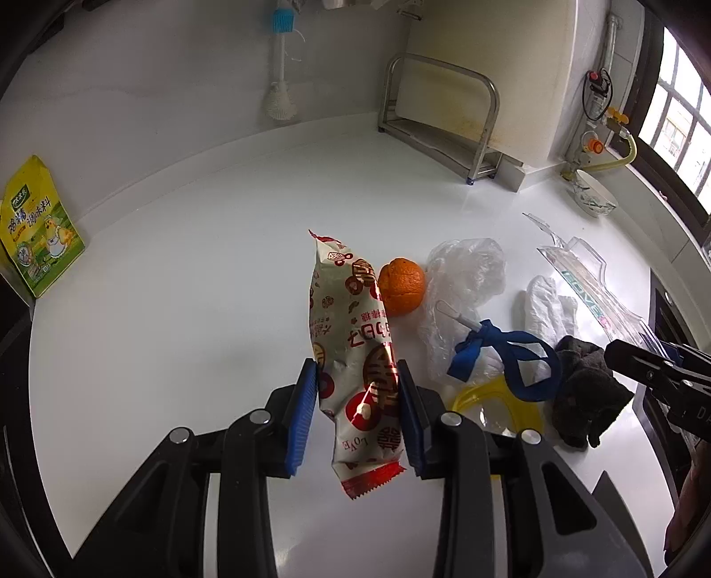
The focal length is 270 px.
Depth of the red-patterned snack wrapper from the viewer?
11.4 cm

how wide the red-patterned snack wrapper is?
3.2 cm

